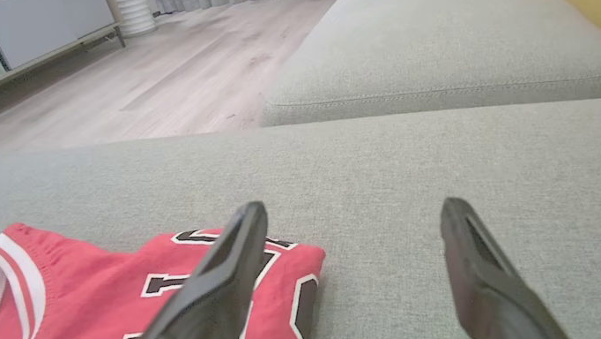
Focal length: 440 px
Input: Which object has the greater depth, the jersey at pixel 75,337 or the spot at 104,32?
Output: the spot at 104,32
